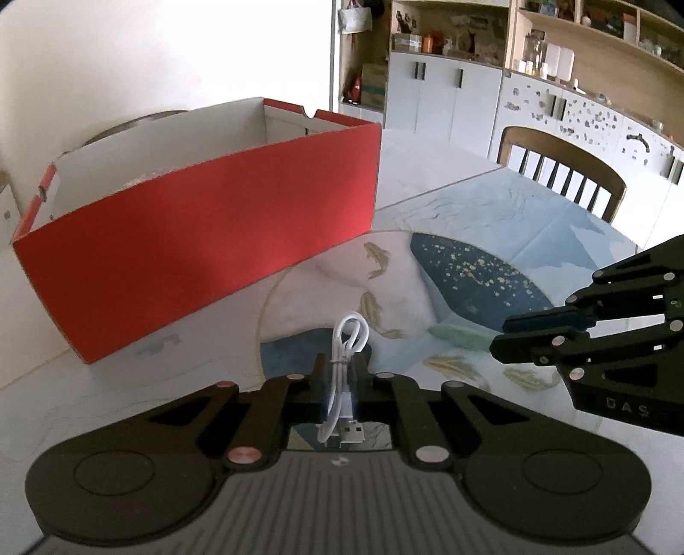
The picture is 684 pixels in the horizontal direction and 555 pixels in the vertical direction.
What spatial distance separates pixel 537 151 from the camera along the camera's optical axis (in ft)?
2.696

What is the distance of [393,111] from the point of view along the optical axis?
7.779 ft

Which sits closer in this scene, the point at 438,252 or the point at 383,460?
the point at 383,460

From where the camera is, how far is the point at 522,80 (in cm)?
145.0

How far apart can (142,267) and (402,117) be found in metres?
2.635

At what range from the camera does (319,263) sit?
27.0 centimetres

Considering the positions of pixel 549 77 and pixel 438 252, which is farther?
pixel 549 77

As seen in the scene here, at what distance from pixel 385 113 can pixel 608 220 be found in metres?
2.212

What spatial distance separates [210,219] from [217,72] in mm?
1036

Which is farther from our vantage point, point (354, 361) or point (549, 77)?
point (549, 77)

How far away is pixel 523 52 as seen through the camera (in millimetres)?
1478

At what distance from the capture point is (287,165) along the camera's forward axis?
20.2cm

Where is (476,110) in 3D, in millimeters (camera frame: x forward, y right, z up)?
(1814, 939, 1198)

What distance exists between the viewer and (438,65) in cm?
184.2

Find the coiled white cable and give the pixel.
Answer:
(344, 384)

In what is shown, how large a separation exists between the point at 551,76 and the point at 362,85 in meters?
1.637

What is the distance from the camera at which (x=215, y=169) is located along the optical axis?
16.9 cm

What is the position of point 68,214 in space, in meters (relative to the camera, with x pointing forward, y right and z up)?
(0.121, -0.144, 0.037)
